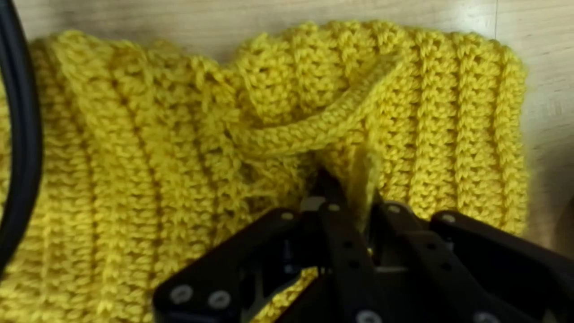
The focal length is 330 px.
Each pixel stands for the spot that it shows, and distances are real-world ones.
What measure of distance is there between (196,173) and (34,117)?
0.198ft

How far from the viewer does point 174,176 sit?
140mm

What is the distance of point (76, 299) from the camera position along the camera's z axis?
0.136 meters

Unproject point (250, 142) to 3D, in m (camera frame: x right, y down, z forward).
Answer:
(-0.016, -0.008, 0.141)

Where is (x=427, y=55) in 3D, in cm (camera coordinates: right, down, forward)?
(6.6, -5.0, 15.7)

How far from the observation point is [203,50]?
0.163 meters

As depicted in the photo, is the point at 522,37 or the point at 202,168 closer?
the point at 202,168

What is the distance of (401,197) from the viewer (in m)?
0.161

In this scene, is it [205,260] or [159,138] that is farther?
[159,138]

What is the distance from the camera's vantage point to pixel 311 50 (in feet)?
0.479

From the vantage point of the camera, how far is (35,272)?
13.4 centimetres

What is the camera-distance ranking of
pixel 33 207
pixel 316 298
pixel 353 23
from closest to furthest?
pixel 316 298 → pixel 33 207 → pixel 353 23

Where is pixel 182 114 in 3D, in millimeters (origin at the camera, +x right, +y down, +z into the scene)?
(-44, -20, 138)

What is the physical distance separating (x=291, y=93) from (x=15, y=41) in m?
0.102

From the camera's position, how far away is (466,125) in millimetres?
163

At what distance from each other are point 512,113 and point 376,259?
0.110 metres

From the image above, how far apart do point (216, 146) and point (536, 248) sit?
4.75 inches

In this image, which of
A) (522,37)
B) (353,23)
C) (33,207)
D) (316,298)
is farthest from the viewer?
(522,37)

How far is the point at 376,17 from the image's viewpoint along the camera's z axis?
0.182m

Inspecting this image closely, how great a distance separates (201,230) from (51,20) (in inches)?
4.53

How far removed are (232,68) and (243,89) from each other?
1.0 cm

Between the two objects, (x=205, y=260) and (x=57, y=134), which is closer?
(x=205, y=260)

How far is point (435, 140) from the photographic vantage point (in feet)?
0.528
